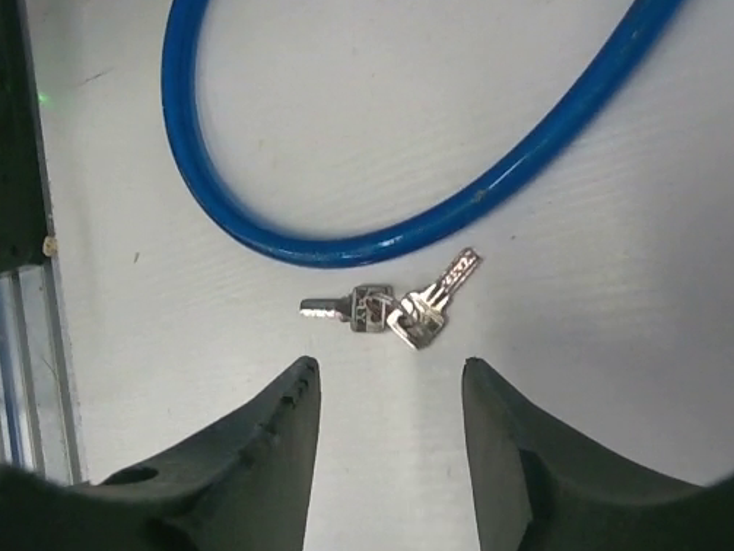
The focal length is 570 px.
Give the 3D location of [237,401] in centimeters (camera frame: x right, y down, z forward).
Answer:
(-5.6, 5.5, 24.8)

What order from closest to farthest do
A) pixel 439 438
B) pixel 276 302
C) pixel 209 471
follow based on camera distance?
pixel 209 471 → pixel 439 438 → pixel 276 302

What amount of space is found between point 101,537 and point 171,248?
0.23m

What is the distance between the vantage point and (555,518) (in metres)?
0.06

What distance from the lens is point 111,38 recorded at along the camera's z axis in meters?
0.29

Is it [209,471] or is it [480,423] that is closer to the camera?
[209,471]

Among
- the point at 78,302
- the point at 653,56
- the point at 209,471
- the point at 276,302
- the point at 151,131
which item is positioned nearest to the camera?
the point at 209,471

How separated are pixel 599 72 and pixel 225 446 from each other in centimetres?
15.6

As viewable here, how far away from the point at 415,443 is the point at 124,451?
0.518 feet

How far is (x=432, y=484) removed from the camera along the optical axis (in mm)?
204

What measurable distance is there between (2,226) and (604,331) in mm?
313

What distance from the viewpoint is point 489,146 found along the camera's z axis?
7.75 inches

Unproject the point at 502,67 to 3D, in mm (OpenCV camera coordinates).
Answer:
(47, -71, 195)

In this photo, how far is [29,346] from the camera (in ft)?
1.05

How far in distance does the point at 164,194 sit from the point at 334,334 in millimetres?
111

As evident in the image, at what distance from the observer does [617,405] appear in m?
0.17

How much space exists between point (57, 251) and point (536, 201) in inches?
9.83

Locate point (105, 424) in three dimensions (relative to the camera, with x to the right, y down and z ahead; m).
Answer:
(-0.131, 0.075, 0.288)

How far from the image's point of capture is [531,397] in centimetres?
18.8

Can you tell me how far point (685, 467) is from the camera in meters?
0.17

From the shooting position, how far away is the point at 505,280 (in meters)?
0.19

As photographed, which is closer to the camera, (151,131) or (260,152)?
(260,152)
